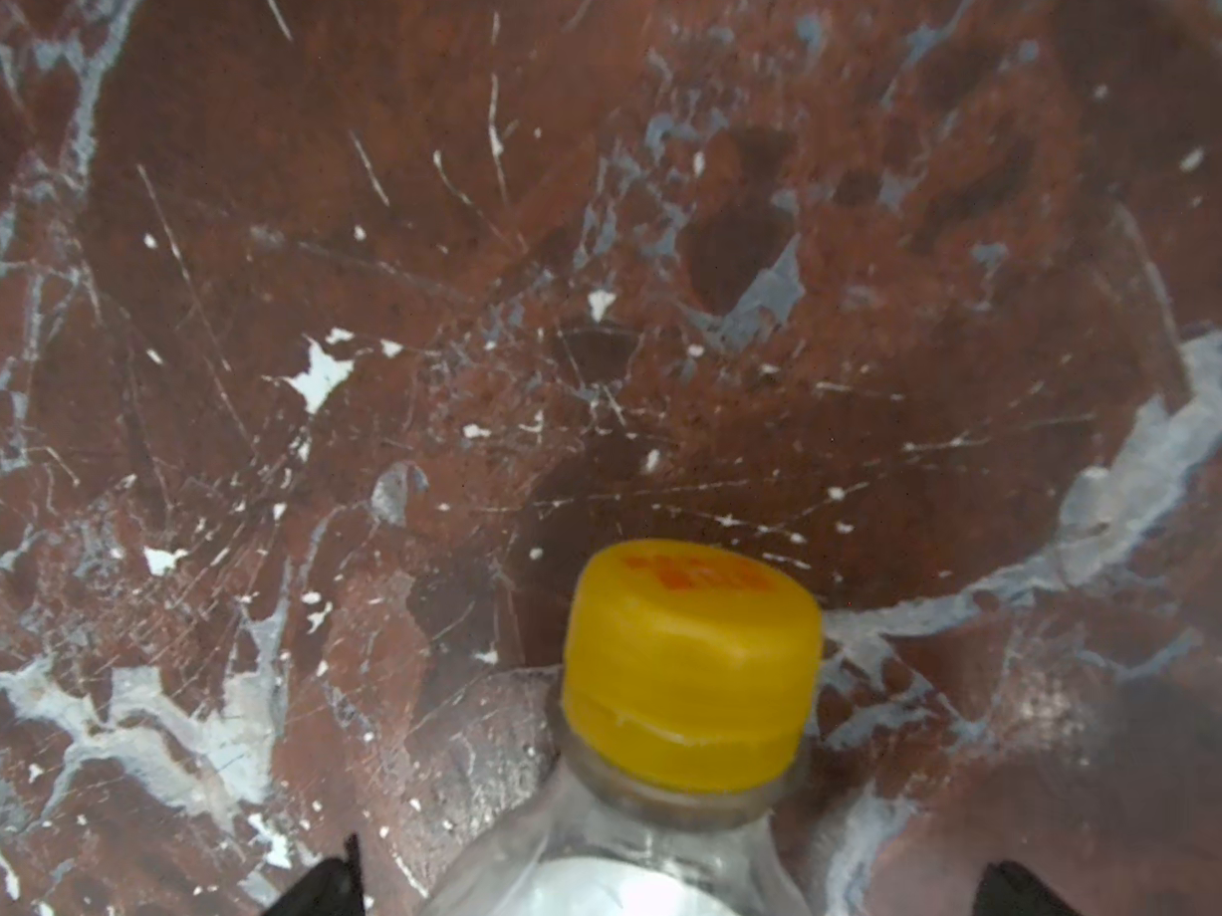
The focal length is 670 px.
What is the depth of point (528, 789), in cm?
12.6
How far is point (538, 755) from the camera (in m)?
0.124
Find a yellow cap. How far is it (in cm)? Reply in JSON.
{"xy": [690, 670], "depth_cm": 6.8}
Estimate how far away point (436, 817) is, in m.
0.130
